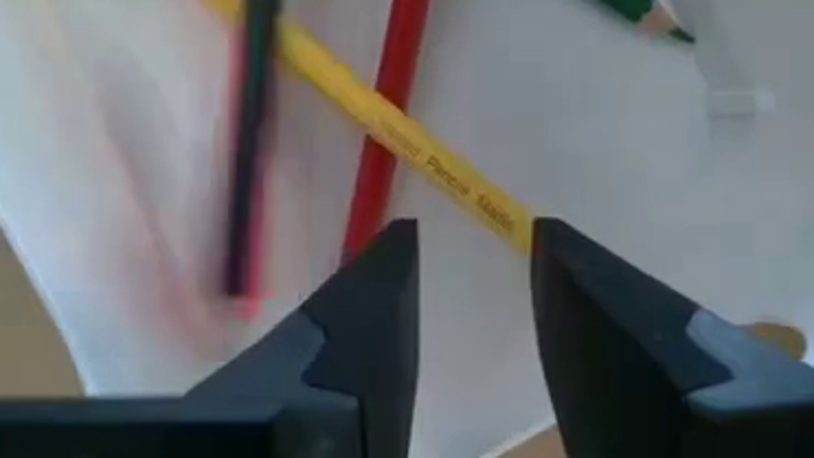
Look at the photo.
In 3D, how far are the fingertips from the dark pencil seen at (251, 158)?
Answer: 2.6 in
